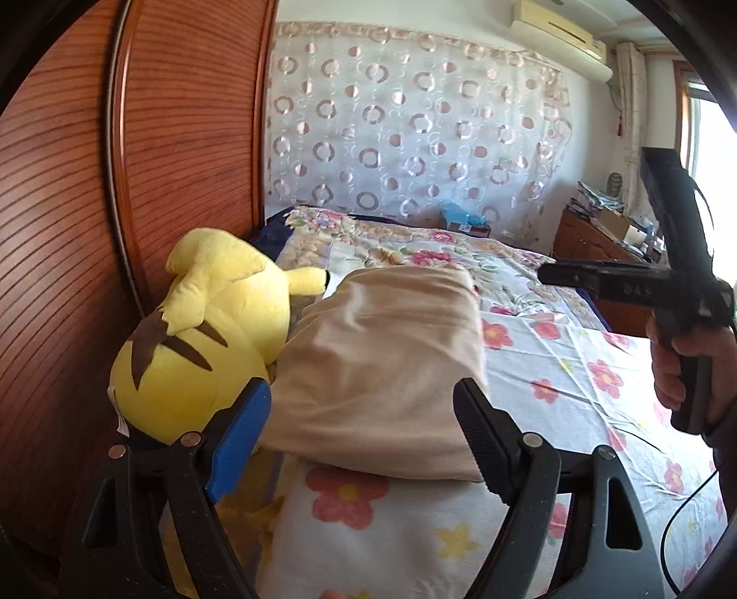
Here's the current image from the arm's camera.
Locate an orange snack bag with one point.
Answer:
not in this picture
Report the depth value at point [479, 238]. Report lengths in m.
Answer:
approximately 1.31 metres
which one closer to camera, point [561, 149] or the yellow plush toy?
Answer:
the yellow plush toy
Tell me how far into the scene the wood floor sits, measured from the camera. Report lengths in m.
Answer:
not found
what depth is the beige cotton garment @ [387, 364] at
Report lengths in m.
Answer:
approximately 0.21 metres
